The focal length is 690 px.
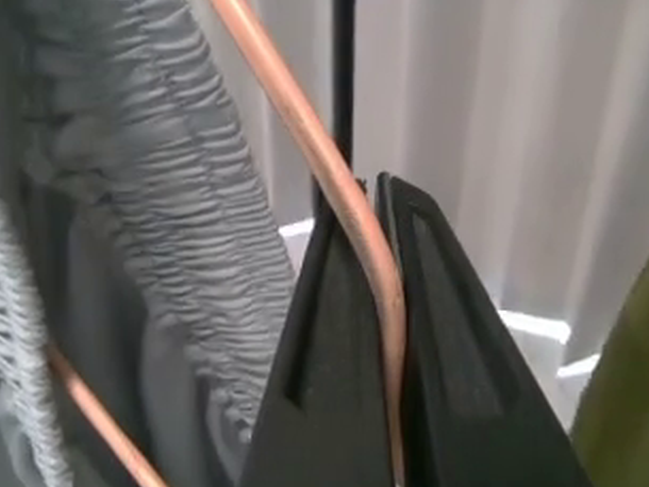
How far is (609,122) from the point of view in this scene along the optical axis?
3.901 ft

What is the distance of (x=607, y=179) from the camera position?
1.244 m

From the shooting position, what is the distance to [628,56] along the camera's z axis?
110.3 cm

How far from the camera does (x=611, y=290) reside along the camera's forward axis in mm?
1350

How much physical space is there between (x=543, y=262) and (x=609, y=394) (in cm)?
96.0

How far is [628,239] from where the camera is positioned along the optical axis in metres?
1.274

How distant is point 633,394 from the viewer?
0.522 m

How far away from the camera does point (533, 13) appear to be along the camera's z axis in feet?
3.841

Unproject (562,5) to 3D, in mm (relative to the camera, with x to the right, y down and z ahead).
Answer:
(398, -399, 1131)

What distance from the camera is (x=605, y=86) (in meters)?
1.165

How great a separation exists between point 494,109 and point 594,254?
340 millimetres

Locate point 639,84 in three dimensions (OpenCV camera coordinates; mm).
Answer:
(515, -262, 1113)

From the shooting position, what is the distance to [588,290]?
138.1 centimetres

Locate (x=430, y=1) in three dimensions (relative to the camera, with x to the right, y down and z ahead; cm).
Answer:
(19.8, -45.6, 126.8)
